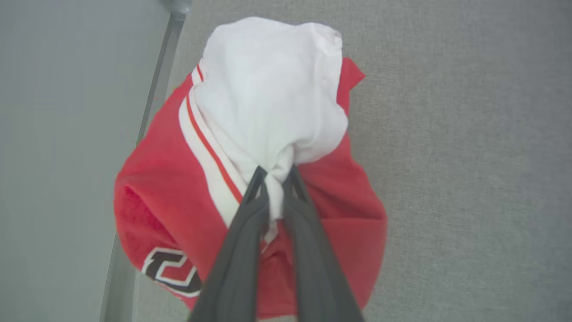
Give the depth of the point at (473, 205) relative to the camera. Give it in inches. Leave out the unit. 7.0
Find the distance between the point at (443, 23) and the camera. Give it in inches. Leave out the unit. 8.2
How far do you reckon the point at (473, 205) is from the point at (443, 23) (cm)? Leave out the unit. 17.4
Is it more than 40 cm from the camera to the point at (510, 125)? No
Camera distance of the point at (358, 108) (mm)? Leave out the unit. 202
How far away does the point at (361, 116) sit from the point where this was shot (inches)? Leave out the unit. 7.9
